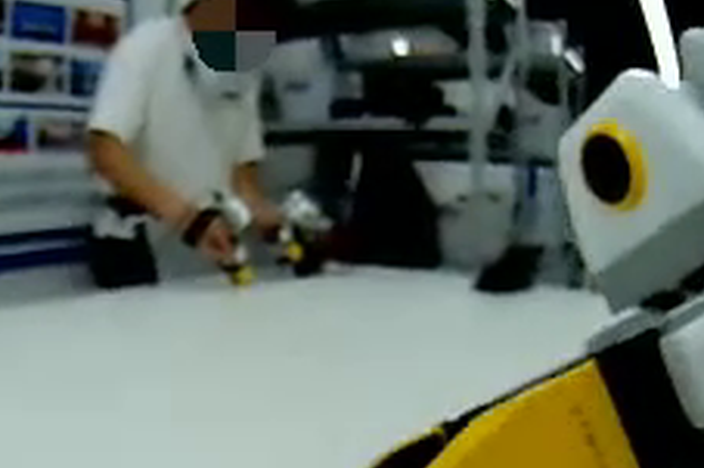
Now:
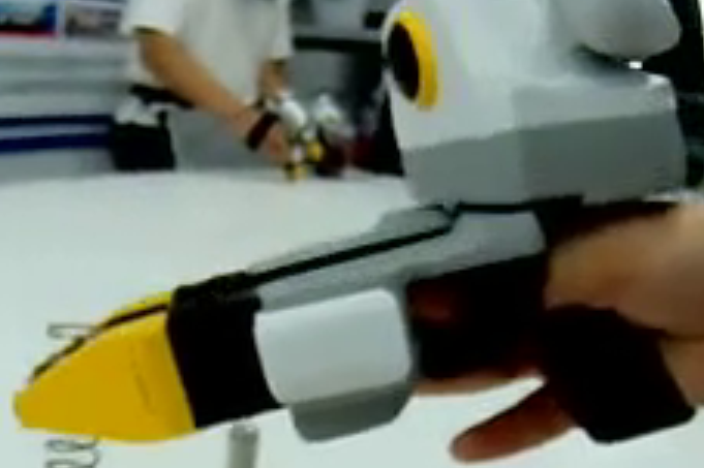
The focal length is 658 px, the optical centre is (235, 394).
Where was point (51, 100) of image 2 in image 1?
[28, 216]
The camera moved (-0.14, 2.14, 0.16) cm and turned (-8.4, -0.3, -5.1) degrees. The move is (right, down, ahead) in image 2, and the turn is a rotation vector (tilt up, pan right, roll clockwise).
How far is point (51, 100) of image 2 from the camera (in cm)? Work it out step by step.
Same point in image 1: (28, 216)
Lens distortion: too large to triangulate
Depth: about 229.0 cm
